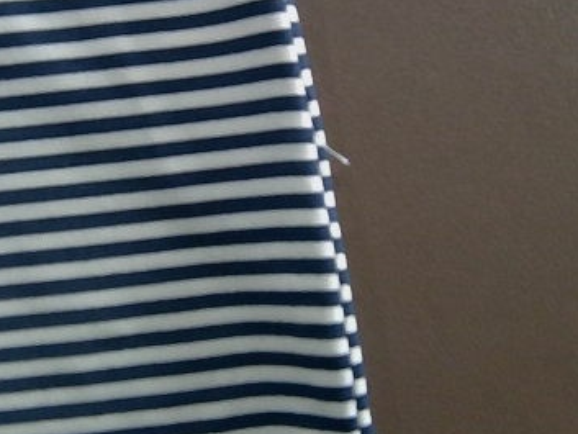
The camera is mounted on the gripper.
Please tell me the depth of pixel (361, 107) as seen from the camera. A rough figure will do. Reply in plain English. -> From the lens, pixel (361, 107) is about 16 cm away.
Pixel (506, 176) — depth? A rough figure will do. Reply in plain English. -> From the lens, pixel (506, 176) is about 16 cm away.
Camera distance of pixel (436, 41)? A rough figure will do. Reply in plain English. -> Relative to the camera, pixel (436, 41) sits at a depth of 16 cm.
